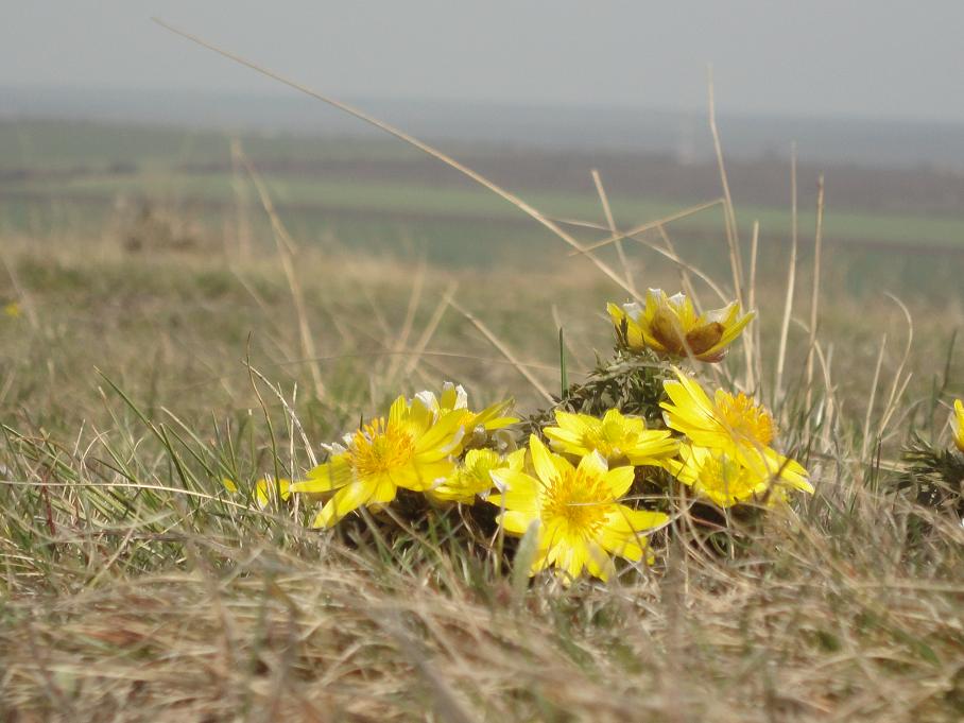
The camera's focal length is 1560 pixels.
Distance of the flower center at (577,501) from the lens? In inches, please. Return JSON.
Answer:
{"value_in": 18.3}
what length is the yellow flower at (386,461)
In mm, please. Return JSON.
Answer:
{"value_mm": 57}
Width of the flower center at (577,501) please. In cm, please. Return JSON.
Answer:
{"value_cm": 2.1}
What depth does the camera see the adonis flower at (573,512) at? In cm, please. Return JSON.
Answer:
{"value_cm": 46.5}
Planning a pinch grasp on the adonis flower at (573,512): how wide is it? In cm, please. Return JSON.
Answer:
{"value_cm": 5.0}
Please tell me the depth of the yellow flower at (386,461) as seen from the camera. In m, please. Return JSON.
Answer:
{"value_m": 0.475}
